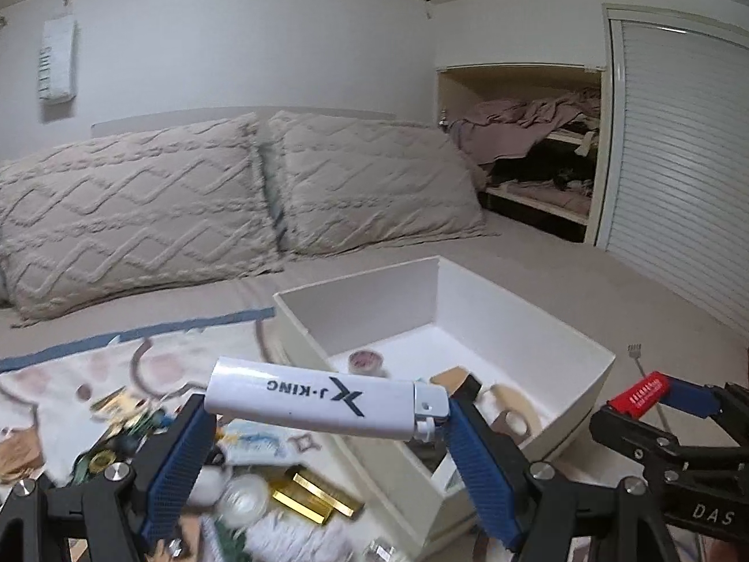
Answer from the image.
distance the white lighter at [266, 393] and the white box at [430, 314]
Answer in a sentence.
distance from the white lighter at [266, 393] to the white box at [430, 314] is roughly 48.0 cm

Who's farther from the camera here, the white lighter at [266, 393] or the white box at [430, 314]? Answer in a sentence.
Of the white lighter at [266, 393] and the white box at [430, 314], the one sitting further away is the white box.

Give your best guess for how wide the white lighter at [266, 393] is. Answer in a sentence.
The width across the white lighter at [266, 393] works out to 1.8 cm.

